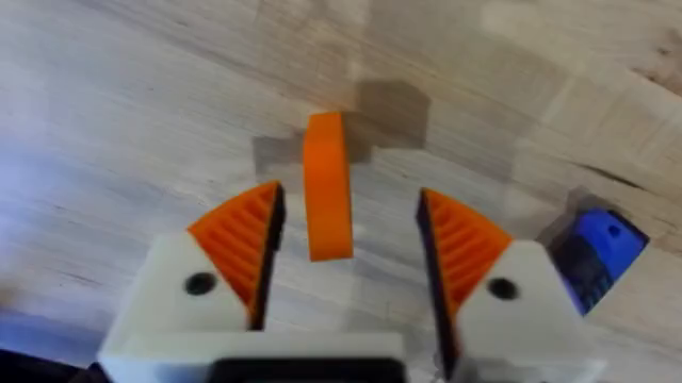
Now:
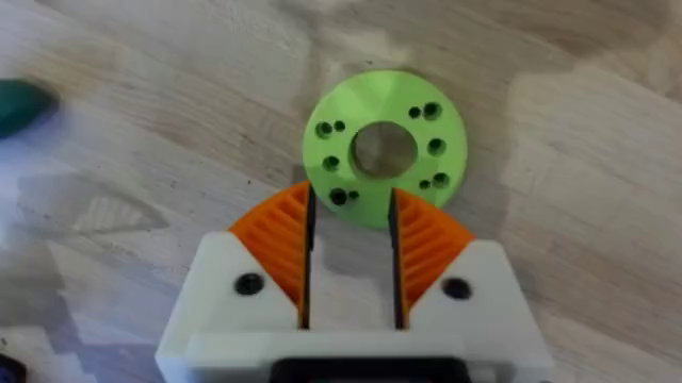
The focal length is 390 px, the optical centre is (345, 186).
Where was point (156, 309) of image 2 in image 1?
out of view
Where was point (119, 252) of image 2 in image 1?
out of view
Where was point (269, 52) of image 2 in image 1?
out of view
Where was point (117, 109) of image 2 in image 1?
out of view
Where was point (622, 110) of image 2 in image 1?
out of view
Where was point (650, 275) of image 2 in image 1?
[372, 42]
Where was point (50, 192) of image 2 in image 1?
out of view
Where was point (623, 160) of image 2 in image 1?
out of view
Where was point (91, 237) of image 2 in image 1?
out of view
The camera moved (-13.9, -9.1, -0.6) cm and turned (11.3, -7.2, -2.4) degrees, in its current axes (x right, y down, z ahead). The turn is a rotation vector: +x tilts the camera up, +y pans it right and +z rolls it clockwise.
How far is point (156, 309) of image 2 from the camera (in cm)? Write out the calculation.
In image 1: out of view, so can't triangulate
Estimated depth ≈ 28.2 cm
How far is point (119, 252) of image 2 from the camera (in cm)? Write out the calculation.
In image 1: out of view, so can't triangulate
Estimated depth ≈ 27.3 cm
